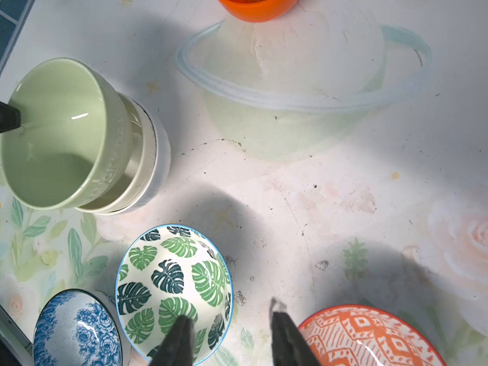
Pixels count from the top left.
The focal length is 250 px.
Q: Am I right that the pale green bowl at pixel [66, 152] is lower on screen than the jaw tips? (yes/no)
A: no
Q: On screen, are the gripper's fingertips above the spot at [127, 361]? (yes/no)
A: yes
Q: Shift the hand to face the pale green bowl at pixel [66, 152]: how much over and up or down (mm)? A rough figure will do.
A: left by 150, then up by 4
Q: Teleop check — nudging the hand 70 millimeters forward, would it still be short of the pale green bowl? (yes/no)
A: yes
